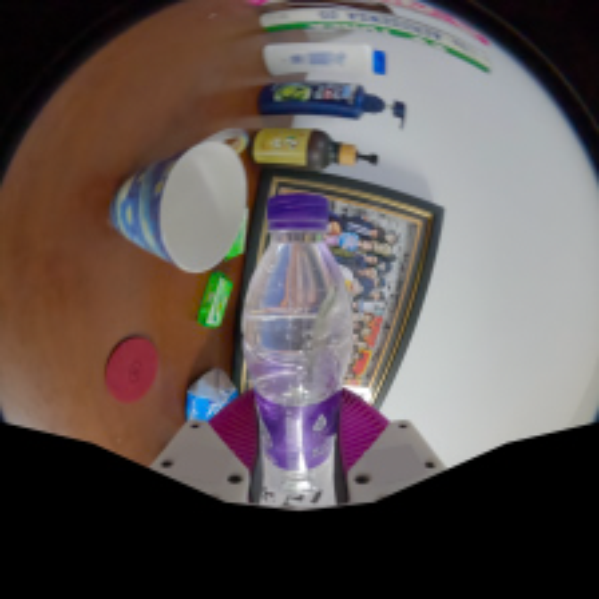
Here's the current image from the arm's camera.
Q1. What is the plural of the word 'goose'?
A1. geese

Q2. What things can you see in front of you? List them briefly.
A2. bottles, cup, framed photo, red disc, green packet

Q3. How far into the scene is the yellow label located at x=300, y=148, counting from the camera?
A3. roughly 28.9 cm

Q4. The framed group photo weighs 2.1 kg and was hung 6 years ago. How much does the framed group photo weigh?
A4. 2.1 kg

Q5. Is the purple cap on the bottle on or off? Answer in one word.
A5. on

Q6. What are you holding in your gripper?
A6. a clear plastic bottle

